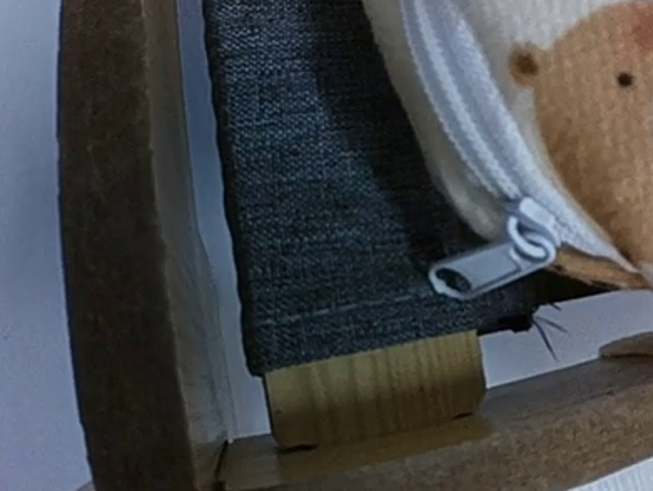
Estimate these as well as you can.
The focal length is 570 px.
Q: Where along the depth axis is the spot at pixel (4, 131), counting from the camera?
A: 15.7cm
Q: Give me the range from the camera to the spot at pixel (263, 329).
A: 6.1cm
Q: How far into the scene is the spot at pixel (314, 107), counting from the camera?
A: 6.4cm
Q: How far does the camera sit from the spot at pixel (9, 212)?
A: 15.2cm
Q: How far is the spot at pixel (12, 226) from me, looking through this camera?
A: 15.1cm
